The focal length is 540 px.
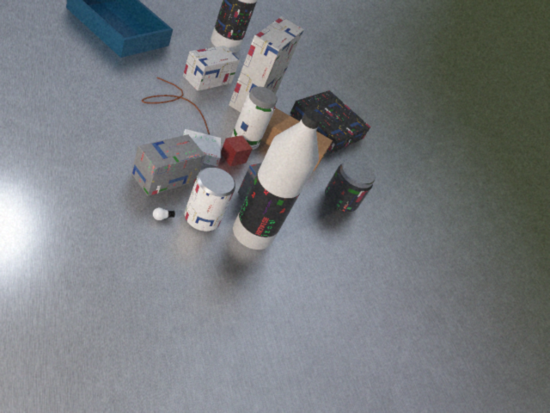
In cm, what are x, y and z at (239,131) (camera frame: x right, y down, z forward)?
(-8.2, -17.3, 124.2)

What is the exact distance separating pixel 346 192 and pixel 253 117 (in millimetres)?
265

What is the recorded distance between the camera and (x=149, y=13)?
143.8 cm

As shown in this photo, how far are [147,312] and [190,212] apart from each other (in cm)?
22.1

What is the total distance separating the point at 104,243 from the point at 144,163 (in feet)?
0.581

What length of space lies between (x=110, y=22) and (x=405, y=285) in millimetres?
998

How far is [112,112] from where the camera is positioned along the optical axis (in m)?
1.197

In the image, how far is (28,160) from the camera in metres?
1.025

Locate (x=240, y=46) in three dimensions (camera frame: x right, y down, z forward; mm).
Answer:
(-100, -457, 1553)

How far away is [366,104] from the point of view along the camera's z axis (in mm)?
1614

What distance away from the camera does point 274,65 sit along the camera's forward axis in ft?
4.174

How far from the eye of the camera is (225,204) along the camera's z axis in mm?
1018

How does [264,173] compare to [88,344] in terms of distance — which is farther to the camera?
[264,173]

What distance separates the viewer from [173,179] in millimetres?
1083

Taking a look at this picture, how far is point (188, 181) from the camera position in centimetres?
112.7

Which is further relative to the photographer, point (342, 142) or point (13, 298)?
point (342, 142)

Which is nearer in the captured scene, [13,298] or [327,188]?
[13,298]
